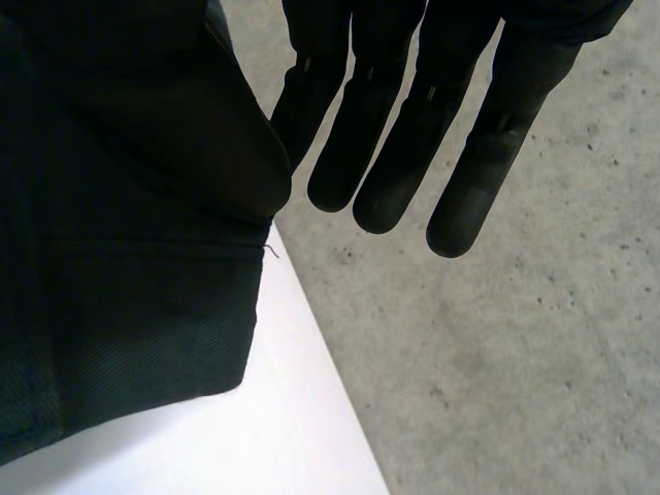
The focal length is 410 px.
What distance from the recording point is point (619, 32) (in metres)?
0.469

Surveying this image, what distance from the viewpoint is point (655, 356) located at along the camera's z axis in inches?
17.23

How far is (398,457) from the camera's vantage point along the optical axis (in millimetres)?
504

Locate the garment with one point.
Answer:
(124,259)

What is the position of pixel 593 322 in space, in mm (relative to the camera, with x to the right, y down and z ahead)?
(302, 88, 456)

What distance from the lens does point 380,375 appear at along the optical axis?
20.36 inches

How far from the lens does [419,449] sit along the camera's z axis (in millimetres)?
498

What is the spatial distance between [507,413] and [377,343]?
17.0 cm

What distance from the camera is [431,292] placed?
1.662ft

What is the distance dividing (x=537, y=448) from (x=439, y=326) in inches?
6.80

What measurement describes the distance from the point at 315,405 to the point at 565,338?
296 mm

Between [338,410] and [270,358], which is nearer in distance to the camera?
[270,358]

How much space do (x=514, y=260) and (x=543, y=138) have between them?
150 millimetres

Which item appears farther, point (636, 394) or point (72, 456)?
point (636, 394)

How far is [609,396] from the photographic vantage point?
17.58 inches

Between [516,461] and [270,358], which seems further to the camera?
[516,461]

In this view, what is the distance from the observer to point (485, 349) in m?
0.485

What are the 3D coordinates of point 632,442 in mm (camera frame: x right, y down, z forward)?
(333, 216, 438)
